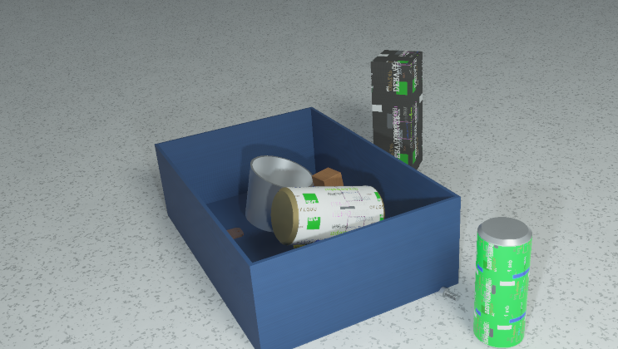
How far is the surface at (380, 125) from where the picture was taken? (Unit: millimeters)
1037
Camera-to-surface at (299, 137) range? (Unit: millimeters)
1056
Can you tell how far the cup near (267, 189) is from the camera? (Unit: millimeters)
831
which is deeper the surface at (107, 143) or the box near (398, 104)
surface at (107, 143)
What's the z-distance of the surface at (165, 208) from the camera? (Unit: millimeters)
1028
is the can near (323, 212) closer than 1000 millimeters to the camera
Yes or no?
yes
